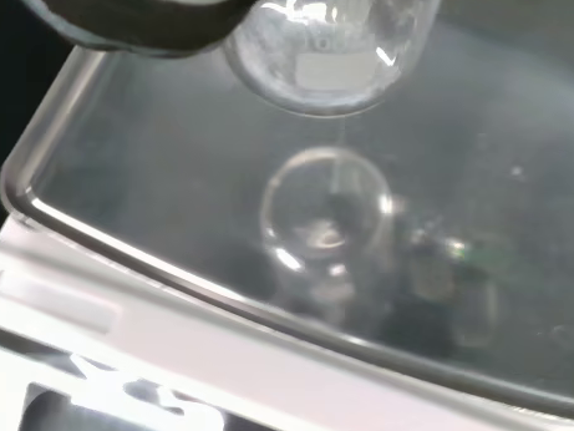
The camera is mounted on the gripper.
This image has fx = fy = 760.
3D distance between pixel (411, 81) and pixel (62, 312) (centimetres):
12.8
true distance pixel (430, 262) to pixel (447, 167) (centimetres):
3.1
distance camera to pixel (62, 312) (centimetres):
23.2
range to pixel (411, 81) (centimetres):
23.8
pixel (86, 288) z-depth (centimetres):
23.4
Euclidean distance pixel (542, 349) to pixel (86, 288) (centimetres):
13.3
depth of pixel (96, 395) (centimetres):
22.8
